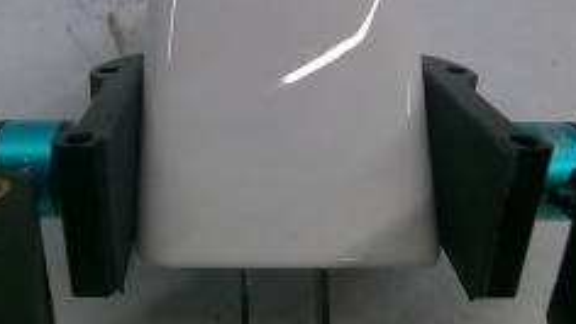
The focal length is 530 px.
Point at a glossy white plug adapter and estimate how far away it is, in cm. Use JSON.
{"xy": [284, 176], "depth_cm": 7.4}
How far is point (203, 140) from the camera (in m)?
0.076
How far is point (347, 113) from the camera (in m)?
0.077
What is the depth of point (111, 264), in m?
0.069
